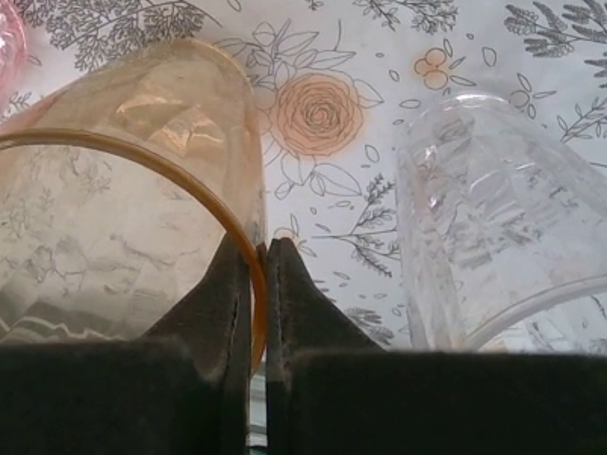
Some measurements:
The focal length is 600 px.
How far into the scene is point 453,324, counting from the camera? 14.8 cm.
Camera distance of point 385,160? 26.7 cm.
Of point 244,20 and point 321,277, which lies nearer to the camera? Point 244,20.
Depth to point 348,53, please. 23.9 cm.
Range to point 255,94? 24.8 cm.
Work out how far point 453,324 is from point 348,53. 13.1 cm.
